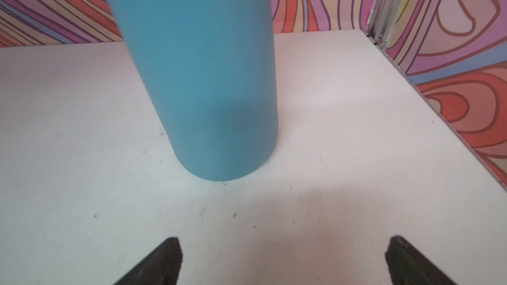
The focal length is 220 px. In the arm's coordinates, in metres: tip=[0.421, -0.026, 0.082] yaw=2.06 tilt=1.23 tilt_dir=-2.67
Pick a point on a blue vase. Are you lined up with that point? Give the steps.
Blue vase: at (195, 51)
Spot straight below the gripper: (277, 283)
Error right in the image ≈ -0.044 m
Error up in the image ≈ 0.070 m
Image right, in the arm's axes = (cos(yaw), sin(yaw)) = (cos(2.06), sin(2.06)) = (-0.470, 0.883)
Image up, in the arm's axes = (-sin(yaw), cos(yaw)) = (-0.883, -0.470)
Move = error right · image right + error up · image up = -0.044 · (-0.470, 0.883) + 0.070 · (-0.883, -0.470) = (-0.041, -0.072) m
Target = tip + move = (0.421, -0.026) + (-0.041, -0.072) = (0.380, -0.098) m
Distance to move = √((-0.041)² + (-0.072)²) = 0.083 m
Lined up (within 0.02 m)? 0.083 ≥ 0.02, so no
